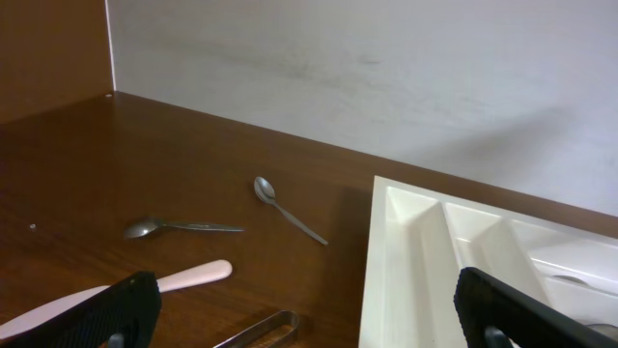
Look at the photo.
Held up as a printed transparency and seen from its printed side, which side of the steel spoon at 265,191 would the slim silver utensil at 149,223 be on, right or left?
left
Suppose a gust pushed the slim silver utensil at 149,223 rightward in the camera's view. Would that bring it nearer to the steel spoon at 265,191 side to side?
yes
